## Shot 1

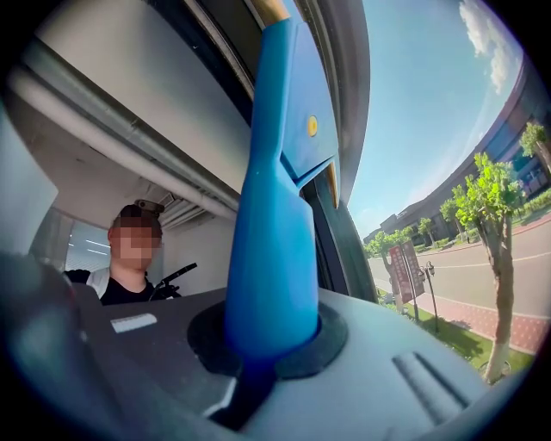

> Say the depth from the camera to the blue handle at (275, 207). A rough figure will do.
About 6 centimeters
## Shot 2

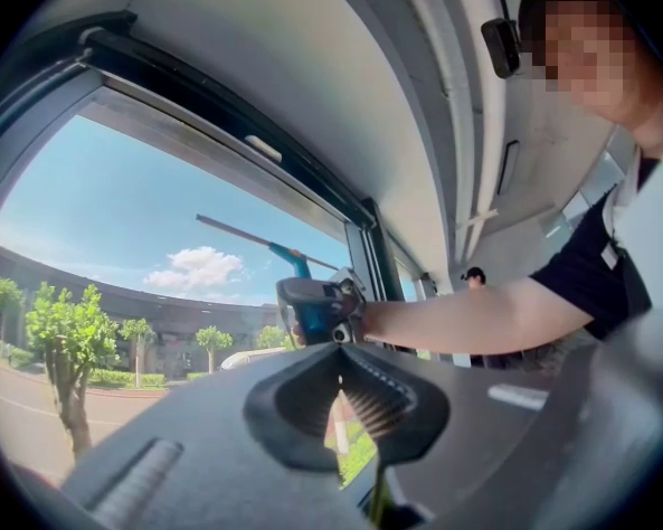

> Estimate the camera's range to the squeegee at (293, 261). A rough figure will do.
About 29 centimeters
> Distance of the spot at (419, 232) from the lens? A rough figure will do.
About 95 centimeters
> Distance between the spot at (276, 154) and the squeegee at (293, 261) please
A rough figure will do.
About 20 centimeters
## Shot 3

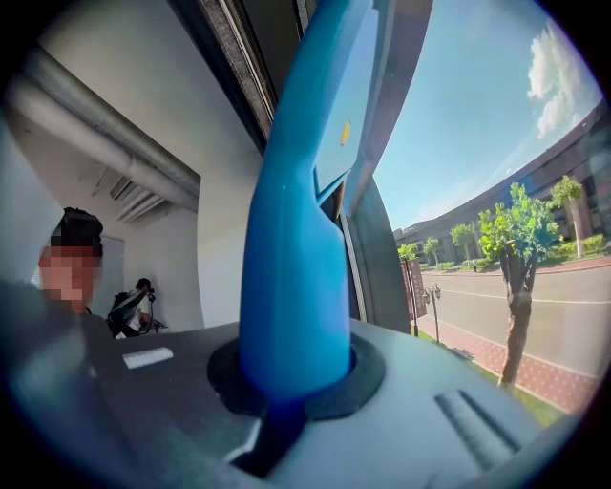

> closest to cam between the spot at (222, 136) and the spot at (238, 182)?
The spot at (222, 136)
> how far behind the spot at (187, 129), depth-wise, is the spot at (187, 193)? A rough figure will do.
About 53 centimeters
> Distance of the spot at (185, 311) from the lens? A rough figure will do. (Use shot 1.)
About 5 centimeters
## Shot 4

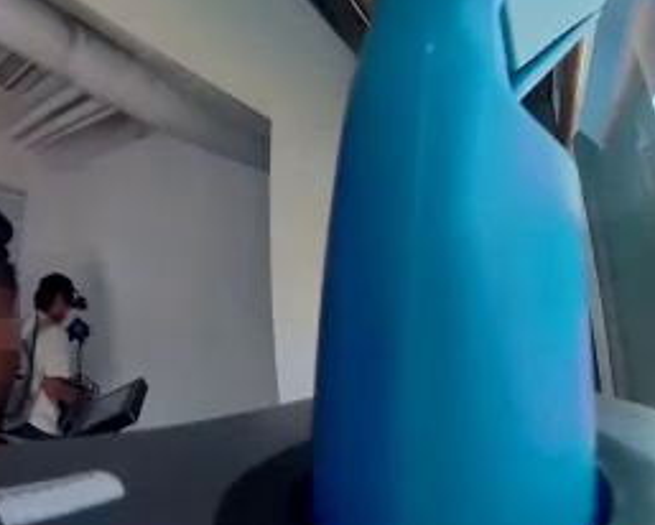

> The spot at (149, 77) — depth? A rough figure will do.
About 85 centimeters
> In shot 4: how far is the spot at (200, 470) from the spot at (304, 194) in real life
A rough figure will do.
About 45 centimeters
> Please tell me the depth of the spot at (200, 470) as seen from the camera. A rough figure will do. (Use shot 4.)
About 8 centimeters
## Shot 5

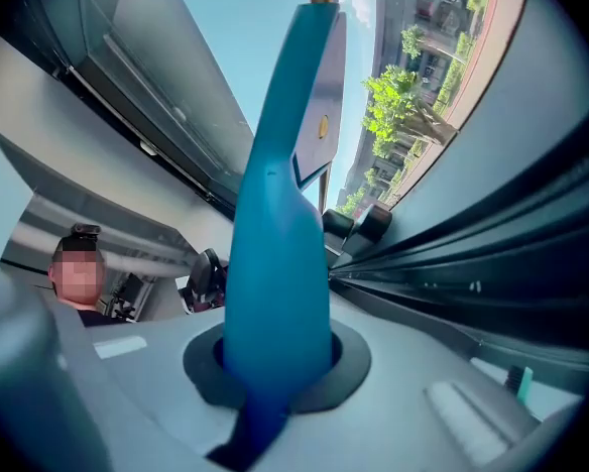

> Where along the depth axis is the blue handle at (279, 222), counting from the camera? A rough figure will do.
About 6 centimeters
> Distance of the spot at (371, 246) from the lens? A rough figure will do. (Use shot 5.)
About 13 centimeters
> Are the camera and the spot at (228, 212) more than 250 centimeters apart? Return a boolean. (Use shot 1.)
False
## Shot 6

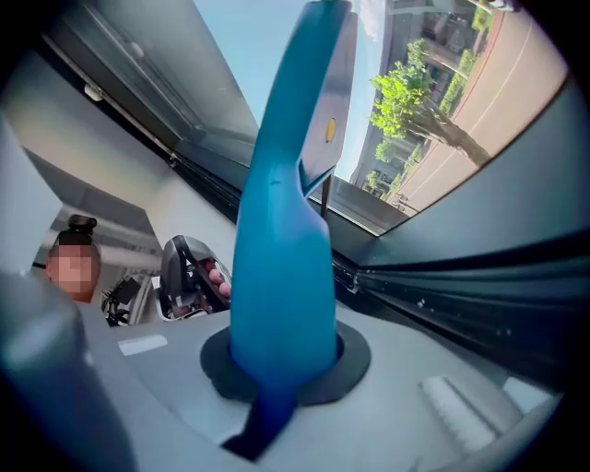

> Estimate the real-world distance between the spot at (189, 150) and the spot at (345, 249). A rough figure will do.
About 57 centimeters
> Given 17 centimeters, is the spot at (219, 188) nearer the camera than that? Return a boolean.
False
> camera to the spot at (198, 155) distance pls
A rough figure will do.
About 36 centimeters
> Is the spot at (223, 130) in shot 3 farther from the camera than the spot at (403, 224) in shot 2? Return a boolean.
False
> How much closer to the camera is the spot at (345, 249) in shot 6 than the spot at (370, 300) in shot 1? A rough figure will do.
26 centimeters
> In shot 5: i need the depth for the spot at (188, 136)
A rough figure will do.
About 48 centimeters
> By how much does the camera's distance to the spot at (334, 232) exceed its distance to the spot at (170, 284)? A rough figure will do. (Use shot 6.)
About 8 centimeters
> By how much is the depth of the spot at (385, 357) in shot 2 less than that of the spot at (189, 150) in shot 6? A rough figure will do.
30 centimeters
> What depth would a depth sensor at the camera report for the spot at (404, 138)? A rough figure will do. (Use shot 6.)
About 201 centimeters
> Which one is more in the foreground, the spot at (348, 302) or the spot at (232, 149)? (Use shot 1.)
The spot at (348, 302)
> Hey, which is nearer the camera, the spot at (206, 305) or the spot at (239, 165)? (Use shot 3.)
The spot at (206, 305)
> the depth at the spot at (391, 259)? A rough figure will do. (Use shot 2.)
About 54 centimeters
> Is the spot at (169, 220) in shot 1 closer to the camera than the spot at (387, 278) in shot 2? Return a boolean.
False
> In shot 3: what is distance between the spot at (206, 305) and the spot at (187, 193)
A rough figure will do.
About 82 centimeters
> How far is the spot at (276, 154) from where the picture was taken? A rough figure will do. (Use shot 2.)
About 27 centimeters
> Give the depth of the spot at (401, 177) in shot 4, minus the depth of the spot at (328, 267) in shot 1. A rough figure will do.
-48 centimeters
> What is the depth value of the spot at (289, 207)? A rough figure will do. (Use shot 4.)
About 51 centimeters
